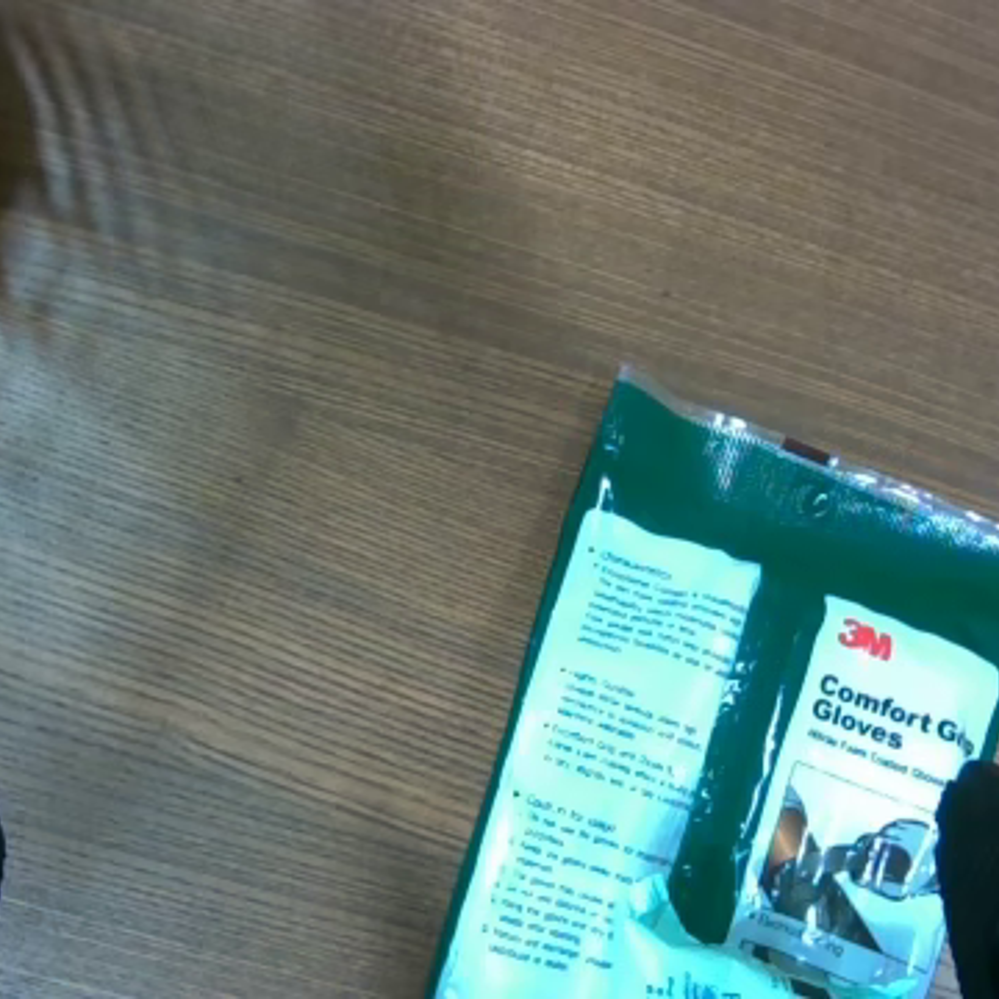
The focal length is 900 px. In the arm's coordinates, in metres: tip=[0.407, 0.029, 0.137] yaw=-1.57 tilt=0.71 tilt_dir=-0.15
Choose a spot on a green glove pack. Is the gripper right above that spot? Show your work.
Green glove pack: pixel (761, 703)
Spot straight below the gripper: (396, 761)
Gap right in the image ≈ 0.095 m
Gap up in the image ≈ 0.016 m
Image right, in the arm's axes = (cos(yaw), sin(yaw)) = (cos(-1.57), sin(-1.57)) = (0.001, -1.000)
Image up, in the arm's axes = (-sin(yaw), cos(yaw)) = (1.000, 0.001)
Move = gap right · image right + gap up · image up = 0.095 · (0.001, -1.000) + 0.016 · (1.000, 0.001) = (0.016, -0.095) m
Goal = tip + move = (0.407, 0.029) + (0.016, -0.095) = (0.423, -0.066) m
Distance to move = √(0.016² + (-0.095)²) = 0.096 m
Lined up (within 0.02 m)? 0.096 ≥ 0.02, so no
